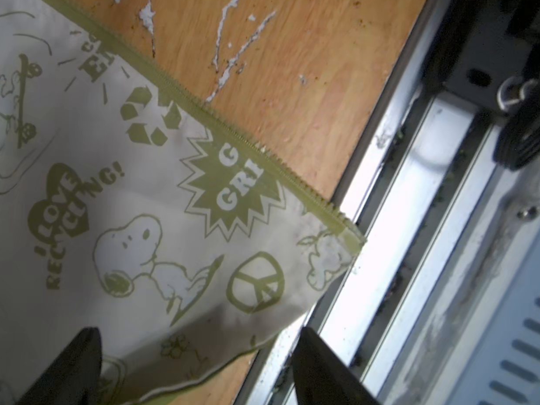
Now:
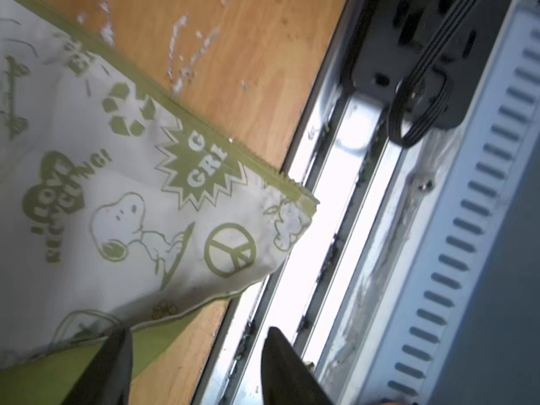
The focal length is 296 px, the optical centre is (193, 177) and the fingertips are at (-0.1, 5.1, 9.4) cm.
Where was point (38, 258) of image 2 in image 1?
[38, 283]
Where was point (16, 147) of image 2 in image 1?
[24, 156]
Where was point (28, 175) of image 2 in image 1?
[35, 188]
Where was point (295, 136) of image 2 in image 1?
[360, 143]
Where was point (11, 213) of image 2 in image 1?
[15, 228]
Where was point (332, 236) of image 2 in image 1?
[396, 263]
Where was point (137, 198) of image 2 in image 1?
[152, 221]
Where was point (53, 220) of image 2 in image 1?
[55, 241]
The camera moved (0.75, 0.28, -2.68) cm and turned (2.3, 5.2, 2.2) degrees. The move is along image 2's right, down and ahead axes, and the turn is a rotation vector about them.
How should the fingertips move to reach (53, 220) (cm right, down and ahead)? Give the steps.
In image 1: (55, 241)
Lens distortion: small, but non-square pixels can throw off triangulation
Depth by eye ≈ 15.3 cm
Right of the camera = (x - centre x) * depth / focal length = (53 - 193) * 15.3 / 296 = -7.2 cm
Down from the camera = (y - centre y) * depth / focal length = (220 - 177) * 15.3 / 296 = 2.2 cm
From the fingertips = (right, down, depth) - fingertips = (-7.2, 2.2, 15.3) - (-0.1, 5.1, 9.4) = (-7.1, -2.9, 5.9) cm
Between the fingers? no
